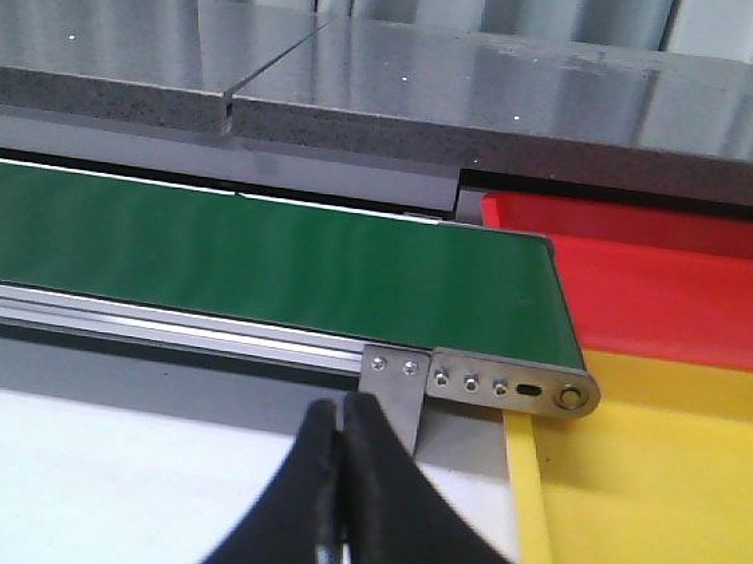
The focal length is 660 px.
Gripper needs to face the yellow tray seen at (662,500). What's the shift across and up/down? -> Move 0.161 meters to the right and 0.157 meters down.
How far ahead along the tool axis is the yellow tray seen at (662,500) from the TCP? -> Estimated 0.178 meters.
